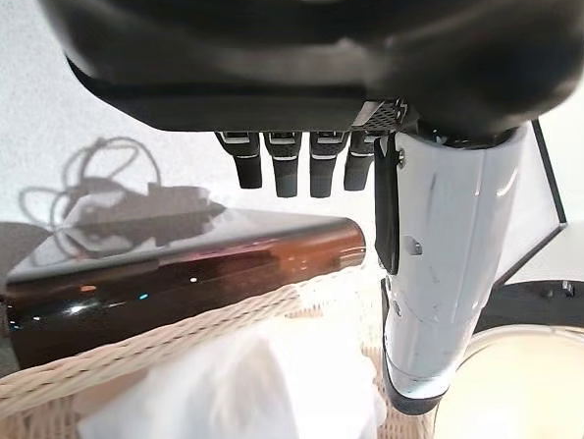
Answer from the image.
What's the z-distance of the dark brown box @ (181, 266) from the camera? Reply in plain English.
9 in from the camera.
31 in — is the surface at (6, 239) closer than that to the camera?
yes
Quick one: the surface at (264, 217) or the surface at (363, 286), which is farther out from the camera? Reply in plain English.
The surface at (264, 217) is more distant.
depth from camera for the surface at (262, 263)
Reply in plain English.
About 10 in.
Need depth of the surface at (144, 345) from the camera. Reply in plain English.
About 7 in.
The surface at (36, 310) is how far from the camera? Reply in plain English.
I'd estimate 7 in.
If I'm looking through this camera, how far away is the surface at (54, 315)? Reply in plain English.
About 7 in.
